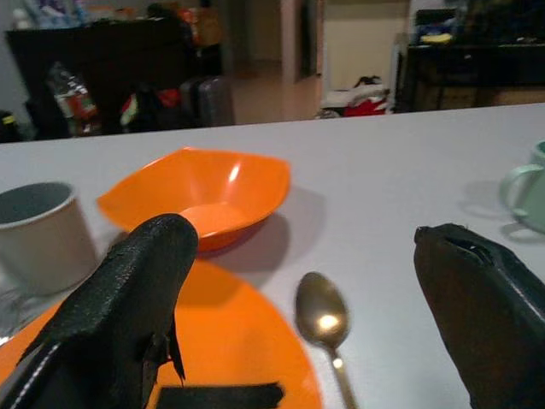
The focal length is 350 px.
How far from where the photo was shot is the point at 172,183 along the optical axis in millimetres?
406

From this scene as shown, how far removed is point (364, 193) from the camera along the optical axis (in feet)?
1.428

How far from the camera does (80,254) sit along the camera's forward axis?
304 millimetres

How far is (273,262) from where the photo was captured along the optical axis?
333 millimetres

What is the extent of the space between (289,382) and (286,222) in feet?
0.644

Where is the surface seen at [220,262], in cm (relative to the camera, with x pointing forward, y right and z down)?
(33.4, -4.9, 5.5)

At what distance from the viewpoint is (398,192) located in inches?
17.05

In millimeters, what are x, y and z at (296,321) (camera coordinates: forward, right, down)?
(266, 19, 89)

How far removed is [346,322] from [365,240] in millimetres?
118

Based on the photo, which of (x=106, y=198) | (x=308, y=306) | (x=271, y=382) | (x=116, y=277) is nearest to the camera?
(x=116, y=277)

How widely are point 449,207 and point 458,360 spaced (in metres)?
0.353

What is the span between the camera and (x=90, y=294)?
0.209 ft

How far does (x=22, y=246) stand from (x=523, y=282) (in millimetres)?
314

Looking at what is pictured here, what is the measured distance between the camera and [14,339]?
0.248 meters

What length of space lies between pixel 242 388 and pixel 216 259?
137mm

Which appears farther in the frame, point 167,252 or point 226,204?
point 226,204

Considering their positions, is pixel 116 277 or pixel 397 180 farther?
pixel 397 180

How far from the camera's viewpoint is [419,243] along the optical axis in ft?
0.327

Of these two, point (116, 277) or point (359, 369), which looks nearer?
point (116, 277)

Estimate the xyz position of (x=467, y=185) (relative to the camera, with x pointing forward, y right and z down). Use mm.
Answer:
(440, 248, -24)

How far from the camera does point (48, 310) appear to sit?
27.1 cm

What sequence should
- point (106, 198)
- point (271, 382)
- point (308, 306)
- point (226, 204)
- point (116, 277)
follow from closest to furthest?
1. point (116, 277)
2. point (271, 382)
3. point (308, 306)
4. point (106, 198)
5. point (226, 204)

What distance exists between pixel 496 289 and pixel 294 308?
0.226 m
